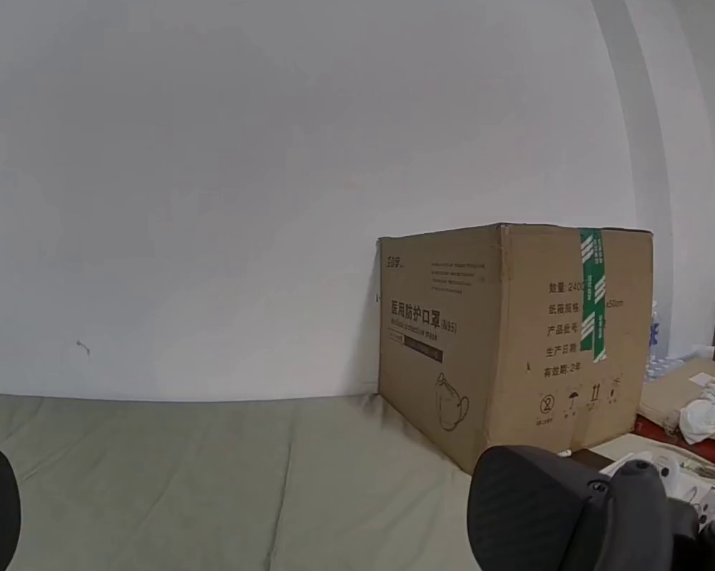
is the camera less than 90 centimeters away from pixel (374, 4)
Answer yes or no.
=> no
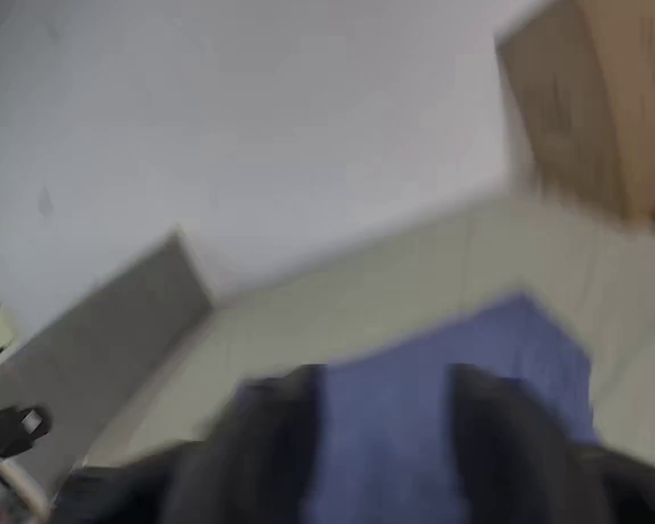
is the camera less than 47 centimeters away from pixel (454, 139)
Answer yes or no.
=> no
